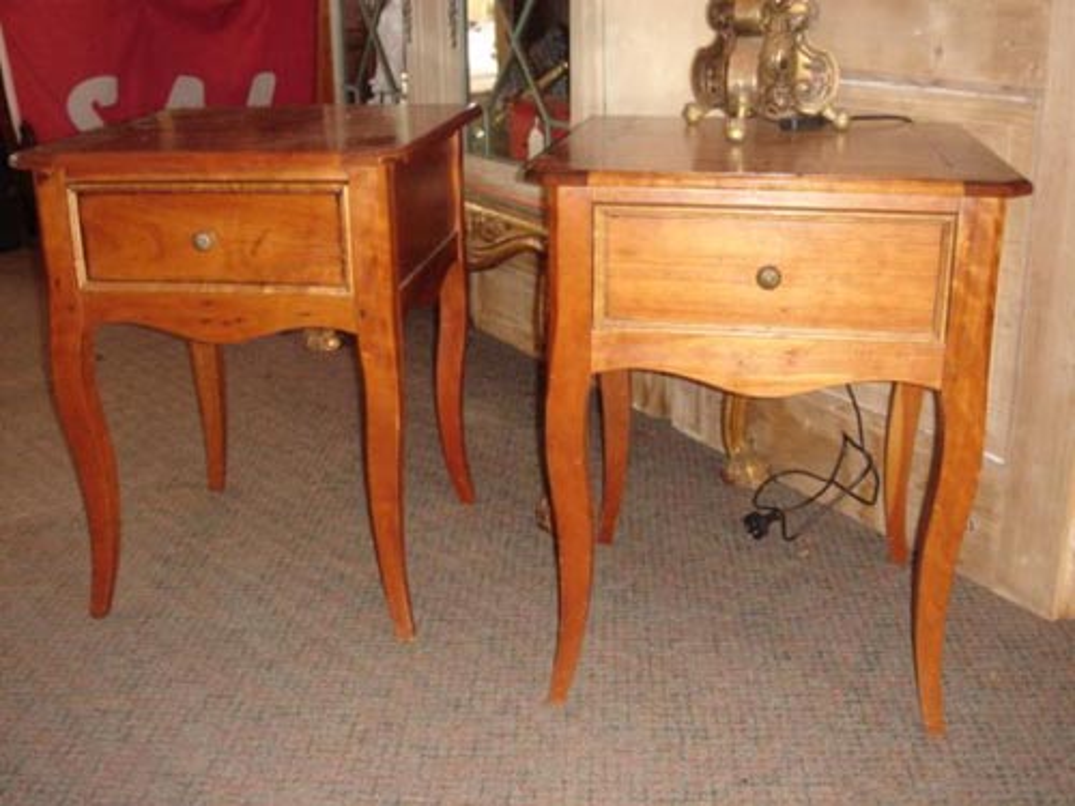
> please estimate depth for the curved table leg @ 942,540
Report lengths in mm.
About 1968 mm.
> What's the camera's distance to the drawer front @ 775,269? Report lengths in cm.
About 188.4 cm.
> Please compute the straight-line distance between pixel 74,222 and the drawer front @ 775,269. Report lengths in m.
About 0.798 m.
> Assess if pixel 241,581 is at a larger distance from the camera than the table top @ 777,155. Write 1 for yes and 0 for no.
1
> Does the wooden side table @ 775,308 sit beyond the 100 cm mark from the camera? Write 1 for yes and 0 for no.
1
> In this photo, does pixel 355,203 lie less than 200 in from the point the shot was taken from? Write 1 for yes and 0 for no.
1
